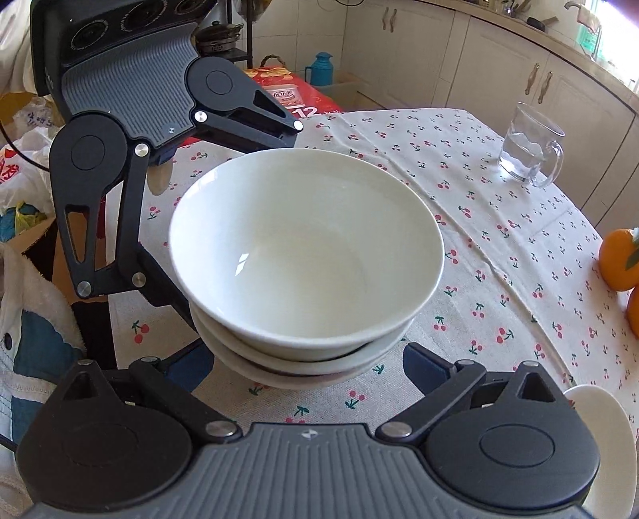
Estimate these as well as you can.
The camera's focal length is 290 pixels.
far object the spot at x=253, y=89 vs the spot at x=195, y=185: The spot at x=253, y=89
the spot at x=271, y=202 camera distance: 14.0 centimetres
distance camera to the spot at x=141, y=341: 16.9 centimetres
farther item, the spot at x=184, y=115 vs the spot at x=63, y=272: The spot at x=63, y=272
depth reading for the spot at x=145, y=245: 21.4 centimetres
